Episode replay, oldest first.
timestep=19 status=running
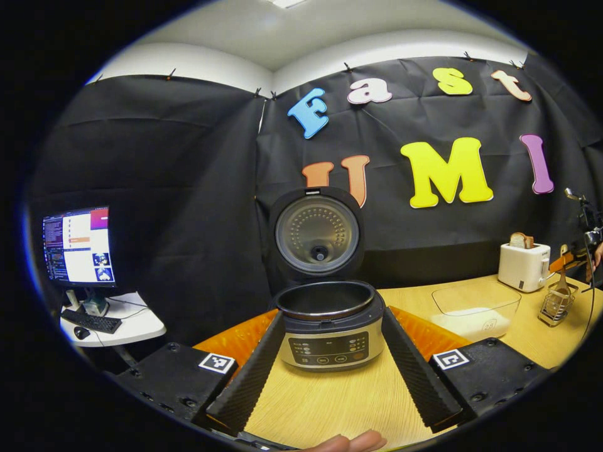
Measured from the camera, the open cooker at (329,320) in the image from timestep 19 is 257 millimeters away.
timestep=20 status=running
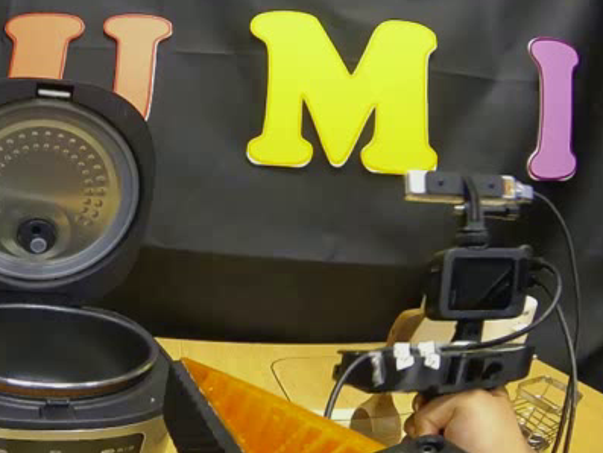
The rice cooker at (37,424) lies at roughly 228 millimeters from the camera.
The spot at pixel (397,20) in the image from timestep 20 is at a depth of 758 millimeters.
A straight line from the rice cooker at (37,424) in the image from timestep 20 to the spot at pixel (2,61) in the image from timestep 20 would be 733 millimeters long.
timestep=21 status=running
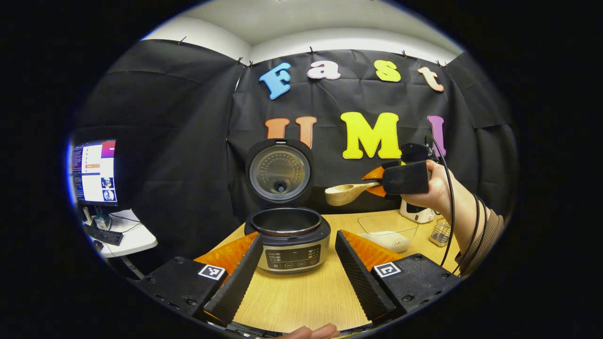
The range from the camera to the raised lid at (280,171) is 440 millimeters.
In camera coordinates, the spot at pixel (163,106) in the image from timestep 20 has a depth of 732 millimeters.
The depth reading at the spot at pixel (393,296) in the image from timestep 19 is 602 millimeters.
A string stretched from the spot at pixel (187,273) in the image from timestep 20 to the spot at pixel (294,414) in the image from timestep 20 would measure 676 millimeters.
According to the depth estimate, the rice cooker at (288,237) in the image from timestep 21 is 272 millimeters from the camera.
